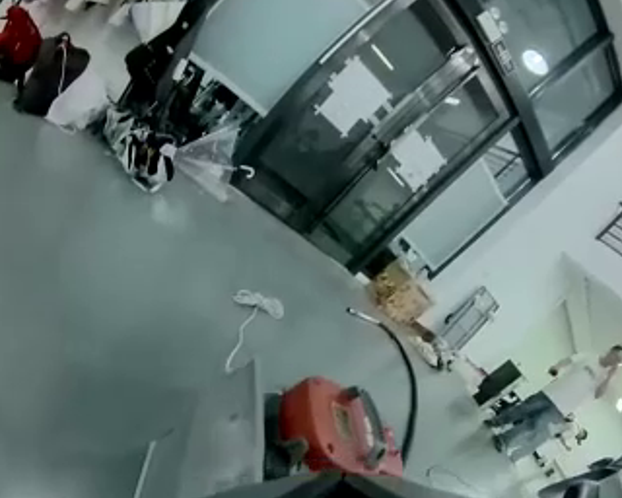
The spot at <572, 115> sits 3061 millimetres from the camera.
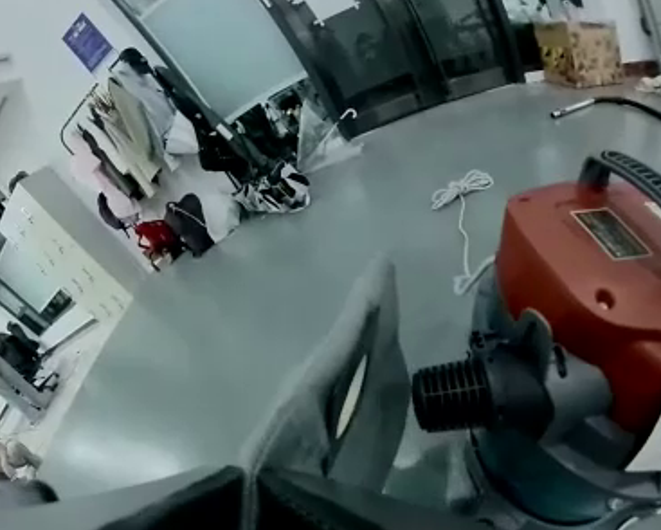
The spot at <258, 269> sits 1303 millimetres from the camera.
